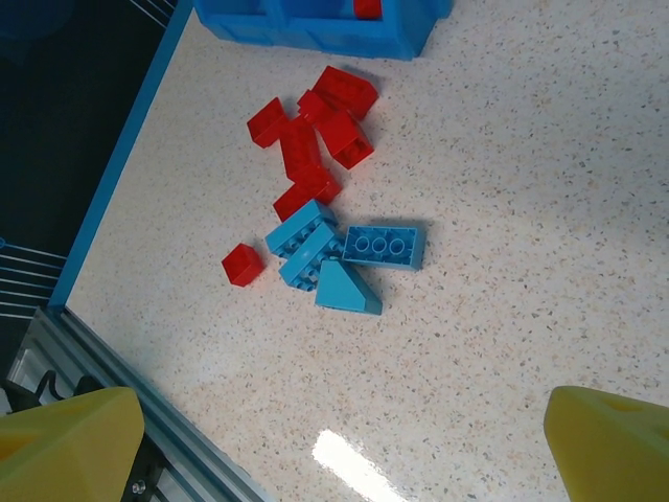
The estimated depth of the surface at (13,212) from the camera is 61.1 centimetres.
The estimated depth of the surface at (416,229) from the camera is 32.1 centimetres.
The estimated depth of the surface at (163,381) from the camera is 46.7 centimetres.
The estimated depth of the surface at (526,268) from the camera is 29.4 centimetres.
